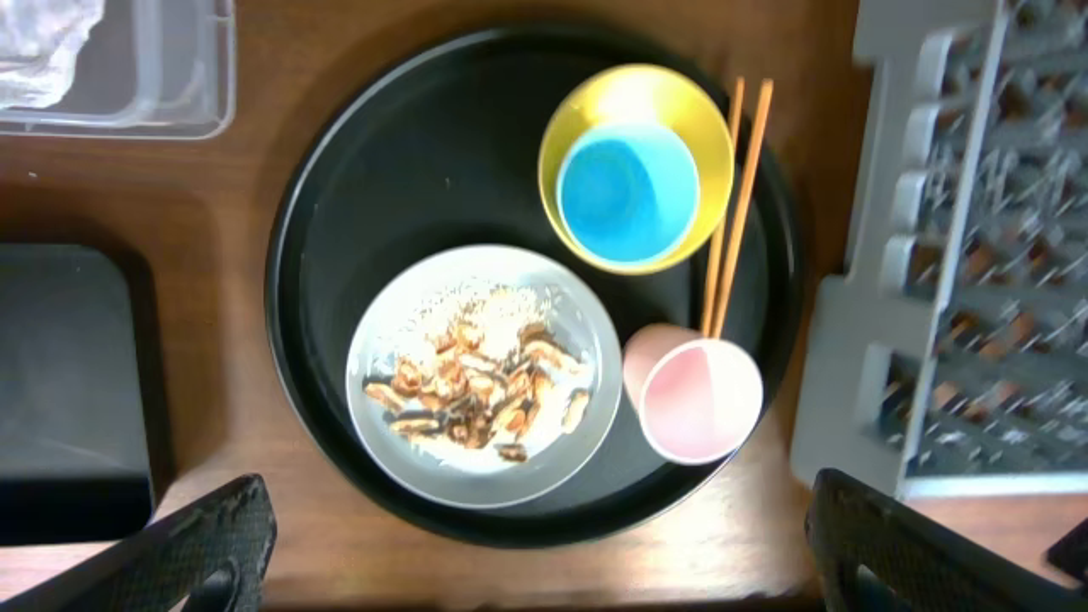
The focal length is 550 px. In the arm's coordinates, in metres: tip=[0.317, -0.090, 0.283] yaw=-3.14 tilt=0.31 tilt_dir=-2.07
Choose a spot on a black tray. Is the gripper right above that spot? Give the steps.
Black tray: pixel (413, 186)
Where the gripper would land: (480, 277)
Gap right in the picture ≈ -0.043 m
Gap up in the picture ≈ 0.059 m
Picture right, in the arm's axes = (cos(yaw), sin(yaw)) = (cos(-3.14), sin(-3.14)) = (-1.000, -0.002)
Picture up, in the arm's axes = (-sin(yaw), cos(yaw)) = (0.002, -1.000)
Move = gap right × picture right + gap up × picture up = -0.043 × (-1.000, -0.002) + 0.059 × (0.002, -1.000) = (0.043, -0.059) m
New position = tip + move = (0.317, -0.090) + (0.043, -0.059) = (0.360, -0.149) m
Distance to move = √(0.043² + (-0.059)²) = 0.073 m
Lined up (within 0.02 m)? 0.073 ≥ 0.02, so no
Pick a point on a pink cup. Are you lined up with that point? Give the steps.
Pink cup: pixel (692, 381)
Where the gripper would land: (480, 277)
Gap right in the picture ≈ 0.135 m
Gap up in the picture ≈ -0.064 m
Picture right, in the arm's axes = (cos(yaw), sin(yaw)) = (cos(-3.14), sin(-3.14)) = (-1.000, -0.002)
Picture up, in the arm's axes = (-sin(yaw), cos(yaw)) = (0.002, -1.000)
Move = gap right × picture right + gap up × picture up = 0.135 × (-1.000, -0.002) + (-0.064) × (0.002, -1.000) = (-0.135, 0.064) m
New position = tip + move = (0.317, -0.090) + (-0.135, 0.064) = (0.182, -0.026) m
Distance to move = √((-0.135)² + 0.064²) = 0.149 m
Lined up (within 0.02 m)? 0.149 ≥ 0.02, so no
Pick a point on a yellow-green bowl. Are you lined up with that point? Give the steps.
Yellow-green bowl: pixel (640, 92)
Where the gripper would land: (480, 277)
Gap right in the picture ≈ 0.093 m
Gap up in the picture ≈ 0.115 m
Picture right, in the arm's axes = (cos(yaw), sin(yaw)) = (cos(-3.14), sin(-3.14)) = (-1.000, -0.002)
Picture up, in the arm's axes = (-sin(yaw), cos(yaw)) = (0.002, -1.000)
Move = gap right × picture right + gap up × picture up = 0.093 × (-1.000, -0.002) + 0.115 × (0.002, -1.000) = (-0.093, -0.115) m
New position = tip + move = (0.317, -0.090) + (-0.093, -0.115) = (0.224, -0.205) m
Distance to move = √((-0.093)² + (-0.115)²) = 0.148 m
Lined up (within 0.02 m)? 0.148 ≥ 0.02, so no
